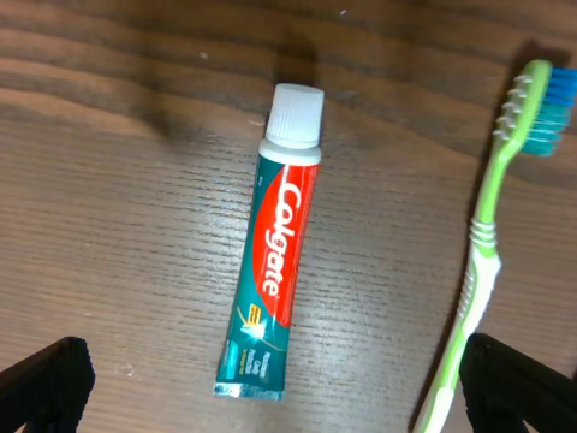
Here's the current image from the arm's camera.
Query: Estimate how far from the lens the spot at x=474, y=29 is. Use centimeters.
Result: I'd say 13.4 cm.
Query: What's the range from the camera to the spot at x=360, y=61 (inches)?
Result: 5.4 in from the camera.
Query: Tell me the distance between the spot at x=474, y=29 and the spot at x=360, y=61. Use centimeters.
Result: I get 3.9 cm.
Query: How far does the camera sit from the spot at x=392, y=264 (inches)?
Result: That's 6.6 in.
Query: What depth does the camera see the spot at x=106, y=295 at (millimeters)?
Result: The spot at x=106, y=295 sits about 174 mm away.
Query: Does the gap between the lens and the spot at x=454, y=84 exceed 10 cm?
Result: Yes.
